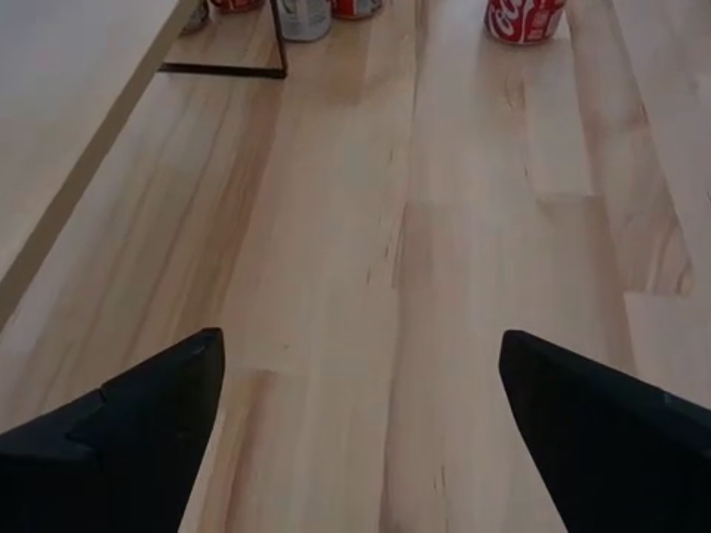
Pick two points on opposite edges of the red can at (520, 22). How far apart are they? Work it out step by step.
True size ≈ 6.2 cm
Opposite edges: (485, 22), (559, 22)
Size in pixels = 559 - 485 = 74 px
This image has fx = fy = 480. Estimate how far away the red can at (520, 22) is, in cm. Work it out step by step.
Depth = focal length · true size / size in pixels = 480 · 6.2 / 74 = 40.2 cm
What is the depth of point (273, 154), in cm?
38.4
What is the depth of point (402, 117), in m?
0.396
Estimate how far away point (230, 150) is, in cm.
39.1
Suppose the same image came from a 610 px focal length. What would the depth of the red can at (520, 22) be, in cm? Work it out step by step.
Depth = focal length · true size / size in pixels = 610 · 6.2 / 74 = 51.1 cm
